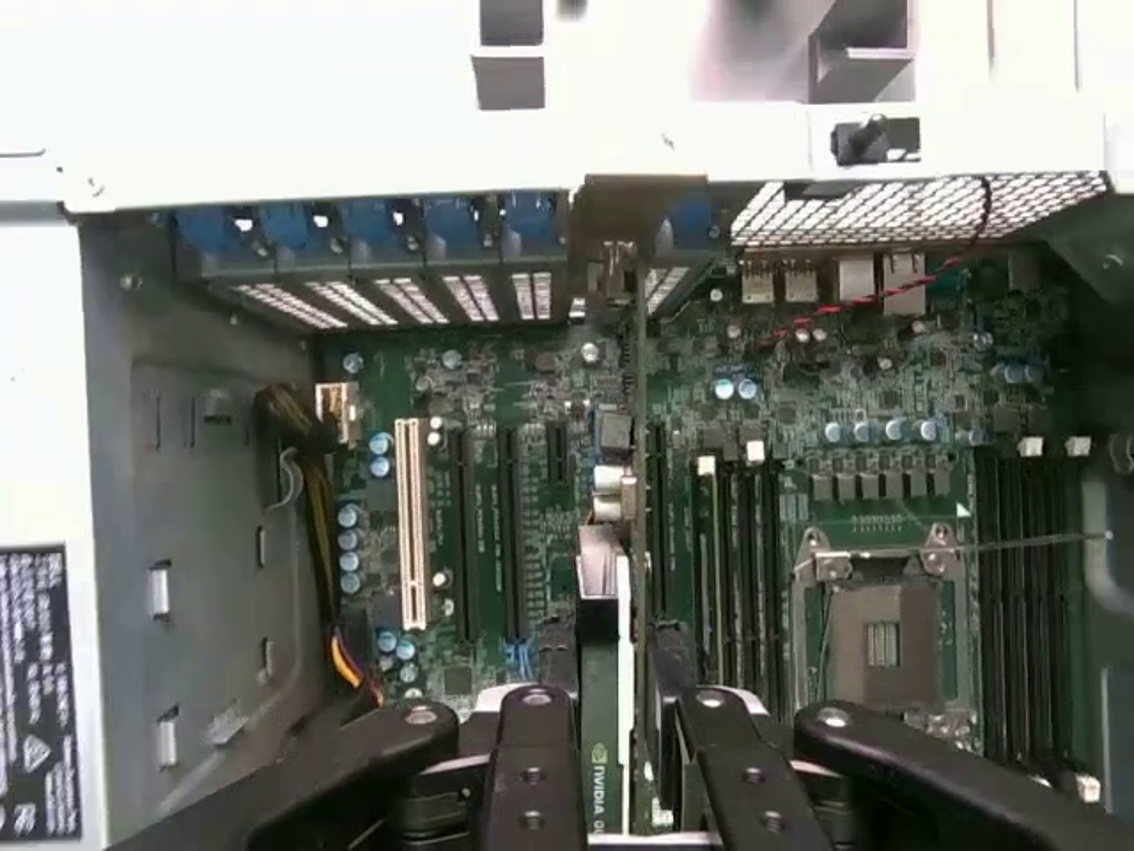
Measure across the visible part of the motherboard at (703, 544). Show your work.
True span: about 31.8 cm
Edges: (344, 610), (1075, 477)
Apparent span = sqrt((1075 - 344)^2 + (610 - 477)^2) = 743 px
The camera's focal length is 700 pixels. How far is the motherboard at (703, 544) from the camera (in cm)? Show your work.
Distance from the camera = focal length * true span / apparent span = 700 * 31.8 / 743 = 30.0 cm
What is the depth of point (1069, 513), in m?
0.301
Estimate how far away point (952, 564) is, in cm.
29.9
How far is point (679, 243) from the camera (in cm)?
19.0
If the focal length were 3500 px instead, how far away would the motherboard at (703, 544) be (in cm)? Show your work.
Distance from the camera = focal length * true span / apparent span = 3500 * 31.8 / 743 = 149.8 cm
